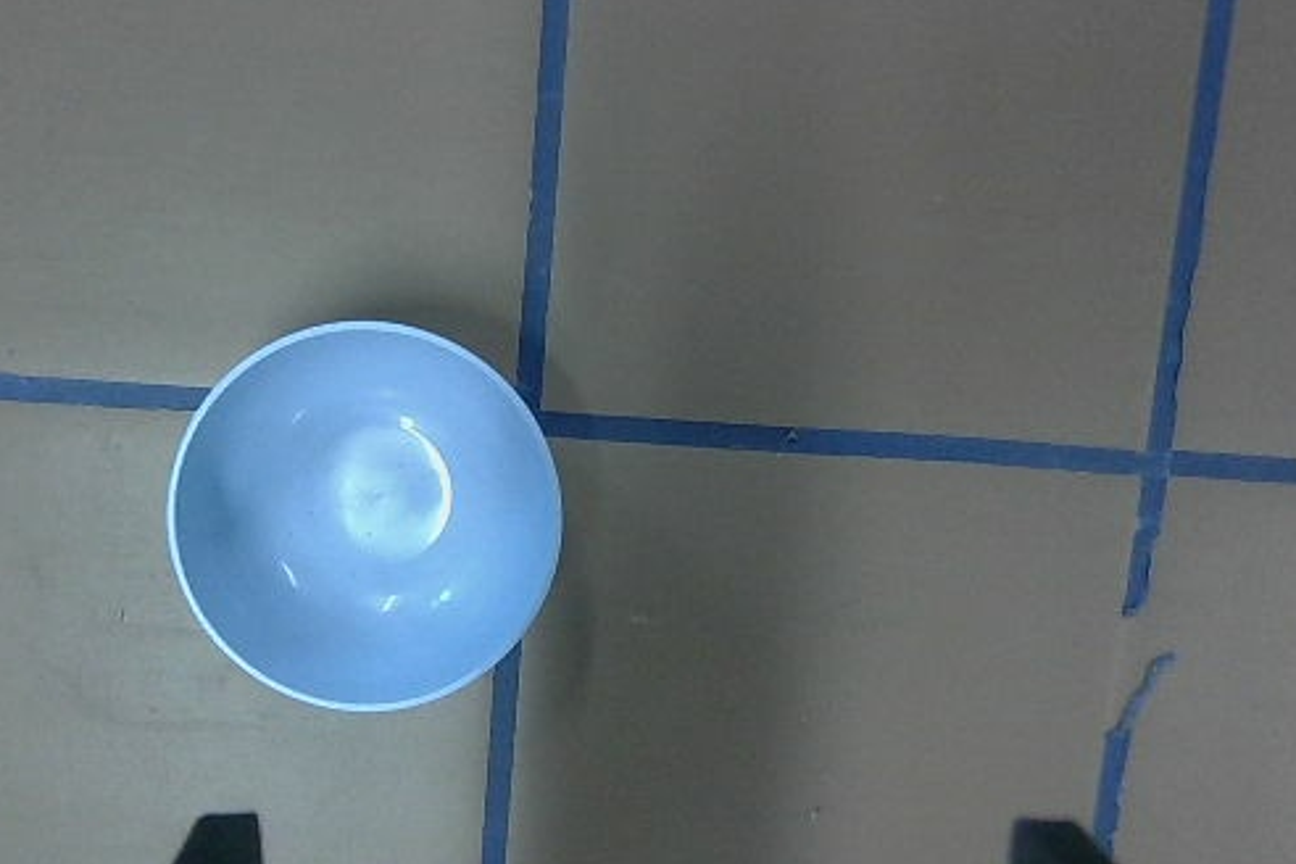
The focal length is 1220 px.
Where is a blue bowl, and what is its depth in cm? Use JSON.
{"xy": [362, 507], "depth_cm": 47.0}
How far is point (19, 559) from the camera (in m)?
0.48
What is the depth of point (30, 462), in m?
0.48
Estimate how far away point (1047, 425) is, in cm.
46.4
